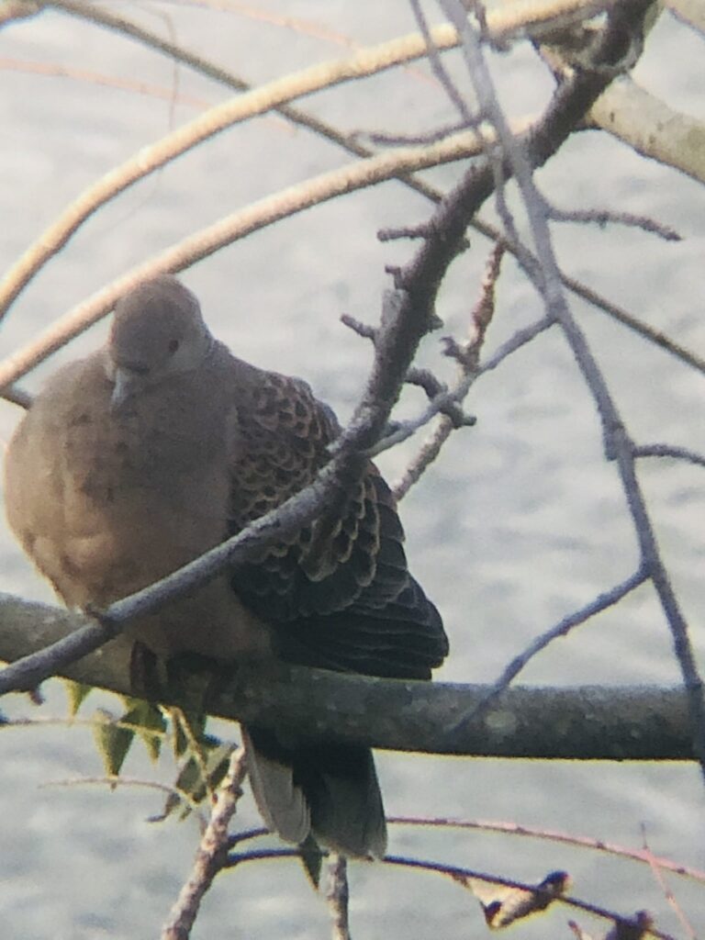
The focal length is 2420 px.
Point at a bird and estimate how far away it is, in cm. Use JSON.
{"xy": [202, 486], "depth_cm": 118.6}
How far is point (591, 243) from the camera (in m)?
1.63
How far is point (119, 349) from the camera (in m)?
1.19
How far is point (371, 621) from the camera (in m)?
1.24
